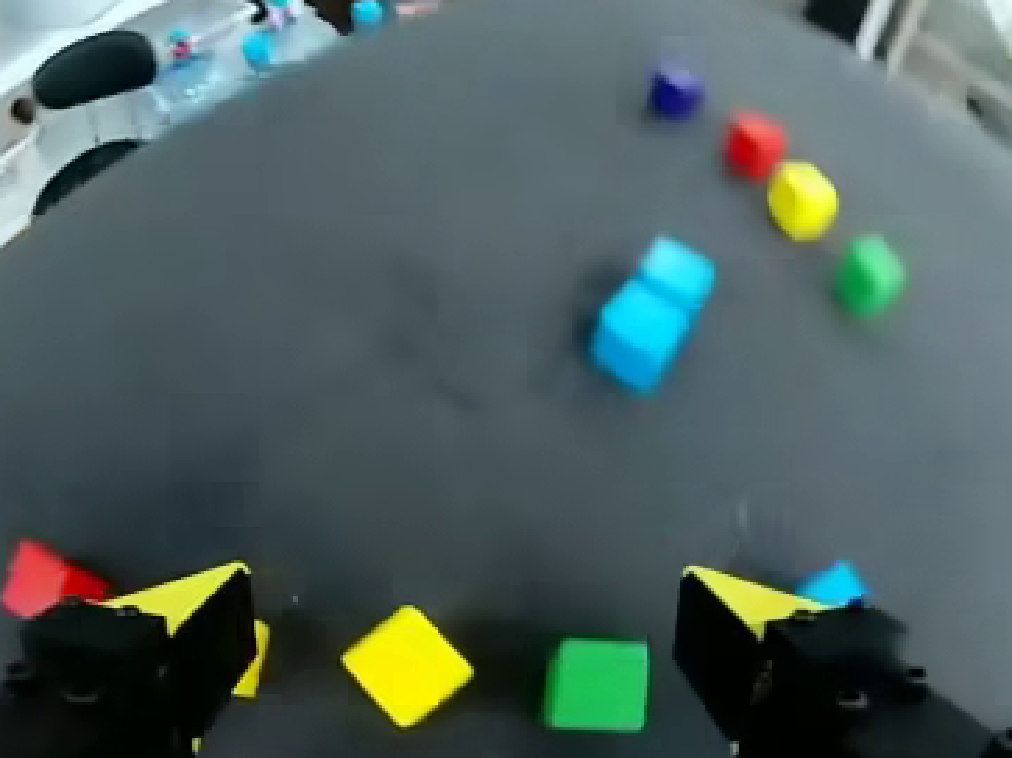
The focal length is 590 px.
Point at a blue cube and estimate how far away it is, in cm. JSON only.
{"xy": [639, 335], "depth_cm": 24.4}
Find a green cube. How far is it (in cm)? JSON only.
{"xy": [595, 689], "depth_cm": 16.4}
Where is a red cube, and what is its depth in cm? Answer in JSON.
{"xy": [43, 578], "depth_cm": 17.7}
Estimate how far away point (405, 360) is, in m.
0.272
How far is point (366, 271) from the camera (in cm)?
30.3
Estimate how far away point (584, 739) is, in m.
0.178
